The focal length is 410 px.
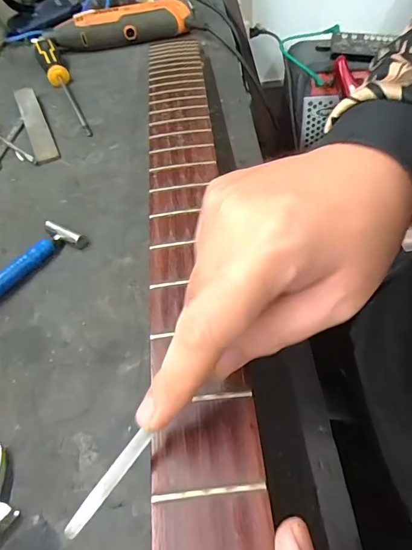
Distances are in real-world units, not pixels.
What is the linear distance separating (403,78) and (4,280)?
11.96 inches

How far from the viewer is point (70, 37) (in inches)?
24.74

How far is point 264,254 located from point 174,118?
0.969ft

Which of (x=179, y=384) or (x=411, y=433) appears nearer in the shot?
(x=179, y=384)

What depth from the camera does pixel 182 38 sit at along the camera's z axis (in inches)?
24.71

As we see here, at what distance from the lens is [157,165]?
355 millimetres

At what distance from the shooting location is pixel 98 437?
9.61 inches

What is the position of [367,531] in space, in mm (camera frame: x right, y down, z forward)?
(127, 201, 322)

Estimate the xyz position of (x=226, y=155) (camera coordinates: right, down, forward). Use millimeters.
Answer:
(20, -119, 412)

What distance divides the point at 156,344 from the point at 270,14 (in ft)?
2.952

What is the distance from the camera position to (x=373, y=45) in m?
0.811

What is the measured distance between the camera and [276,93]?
1.045 m

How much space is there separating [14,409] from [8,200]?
226mm

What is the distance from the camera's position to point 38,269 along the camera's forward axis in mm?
338

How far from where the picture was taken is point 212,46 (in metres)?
0.593

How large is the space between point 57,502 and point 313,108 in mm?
851

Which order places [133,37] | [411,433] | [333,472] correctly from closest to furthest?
[333,472], [411,433], [133,37]

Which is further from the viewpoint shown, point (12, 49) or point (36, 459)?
point (12, 49)

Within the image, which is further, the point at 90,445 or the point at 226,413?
the point at 90,445

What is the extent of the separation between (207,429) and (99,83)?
0.522 meters

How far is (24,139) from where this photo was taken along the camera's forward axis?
46.6cm

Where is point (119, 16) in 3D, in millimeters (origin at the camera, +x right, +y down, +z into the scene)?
(-128, -384, 611)

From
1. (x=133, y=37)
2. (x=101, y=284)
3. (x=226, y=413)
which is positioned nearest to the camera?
(x=226, y=413)
